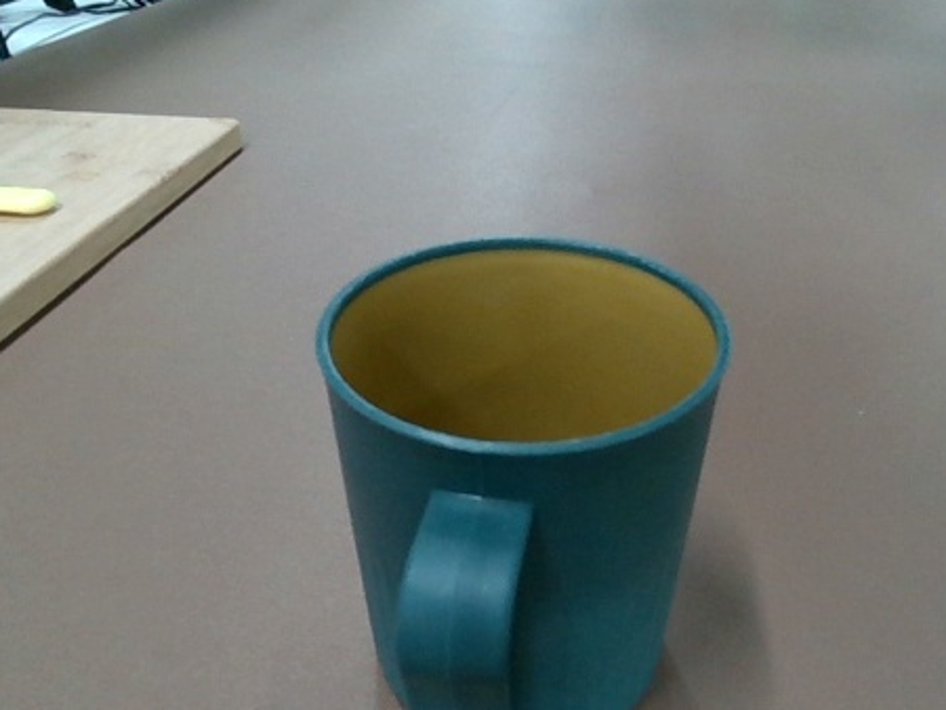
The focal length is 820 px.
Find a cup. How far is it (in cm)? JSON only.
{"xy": [522, 383], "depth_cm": 21.1}
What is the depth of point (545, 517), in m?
0.138
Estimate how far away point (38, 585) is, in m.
0.229
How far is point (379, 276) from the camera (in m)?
0.179
